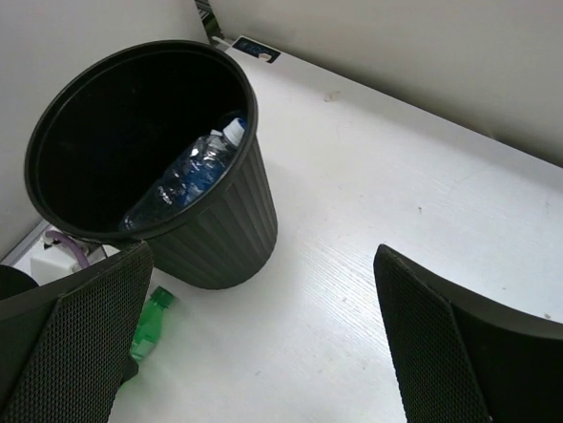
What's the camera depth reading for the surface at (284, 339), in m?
The surface at (284, 339) lies at roughly 0.506 m from the camera.
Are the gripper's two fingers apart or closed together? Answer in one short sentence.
The gripper's fingers are wide apart.
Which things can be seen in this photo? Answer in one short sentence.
A black bin with a clear plastic bottle in it, a green bottle, a white surface and two dark gripper fingers are in view.
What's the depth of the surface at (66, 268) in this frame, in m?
Looking through the camera, the surface at (66, 268) is about 0.347 m away.
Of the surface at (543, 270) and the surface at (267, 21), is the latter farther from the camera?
yes
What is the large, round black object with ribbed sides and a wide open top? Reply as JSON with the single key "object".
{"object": "trash bin"}
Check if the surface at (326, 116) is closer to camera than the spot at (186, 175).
no
